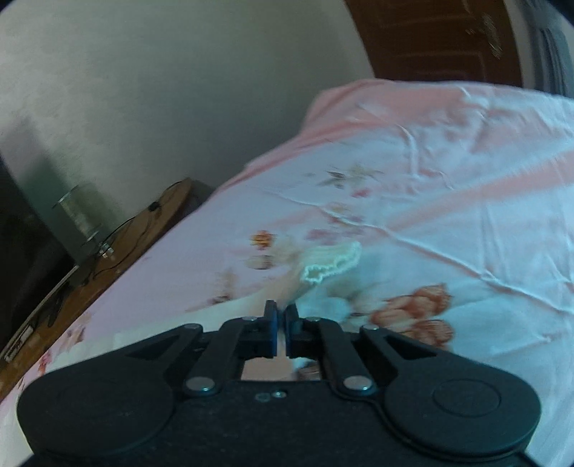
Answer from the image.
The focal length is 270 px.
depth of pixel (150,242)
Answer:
Its depth is about 70.5 centimetres.
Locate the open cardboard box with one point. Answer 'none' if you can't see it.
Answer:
none
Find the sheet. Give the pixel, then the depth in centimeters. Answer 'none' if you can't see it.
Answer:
(466,215), 18.9 centimetres
